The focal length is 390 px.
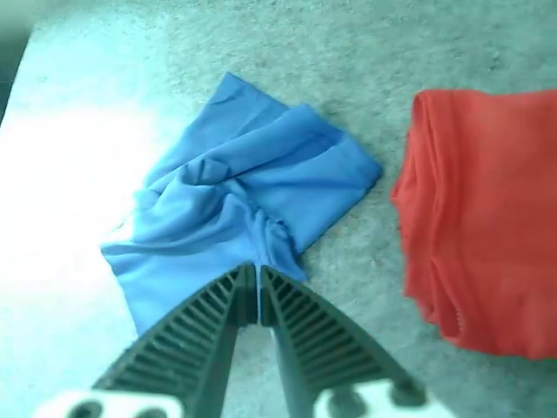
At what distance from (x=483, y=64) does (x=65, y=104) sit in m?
0.395

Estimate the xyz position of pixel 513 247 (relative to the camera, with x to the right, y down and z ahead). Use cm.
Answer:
(12.8, 2.1, 21.3)

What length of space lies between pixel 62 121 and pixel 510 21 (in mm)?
415

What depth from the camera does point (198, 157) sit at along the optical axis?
304mm

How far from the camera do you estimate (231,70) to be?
1.165ft

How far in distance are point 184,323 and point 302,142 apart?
202mm

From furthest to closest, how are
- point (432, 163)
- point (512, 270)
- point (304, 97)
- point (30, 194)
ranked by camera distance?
1. point (30, 194)
2. point (304, 97)
3. point (432, 163)
4. point (512, 270)

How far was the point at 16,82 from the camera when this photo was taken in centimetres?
46.2

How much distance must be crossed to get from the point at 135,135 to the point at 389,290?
0.874ft

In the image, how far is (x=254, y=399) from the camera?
0.262m

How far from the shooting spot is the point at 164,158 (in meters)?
0.339

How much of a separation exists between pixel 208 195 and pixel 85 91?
0.764 ft

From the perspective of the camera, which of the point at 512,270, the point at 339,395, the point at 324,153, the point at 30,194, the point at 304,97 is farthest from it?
the point at 30,194

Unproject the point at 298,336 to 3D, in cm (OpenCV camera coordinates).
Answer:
(0.5, 3.1, 9.7)

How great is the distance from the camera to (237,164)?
0.296 metres

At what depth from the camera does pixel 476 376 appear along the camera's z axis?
0.225 metres

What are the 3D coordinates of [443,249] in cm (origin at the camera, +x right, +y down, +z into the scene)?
(9.3, 2.2, 22.1)

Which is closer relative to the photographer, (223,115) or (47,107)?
(223,115)

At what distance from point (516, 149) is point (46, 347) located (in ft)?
1.246

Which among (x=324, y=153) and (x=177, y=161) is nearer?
(x=324, y=153)

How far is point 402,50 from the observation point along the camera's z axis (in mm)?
303

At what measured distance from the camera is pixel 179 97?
366 mm

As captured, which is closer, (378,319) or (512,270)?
(512,270)
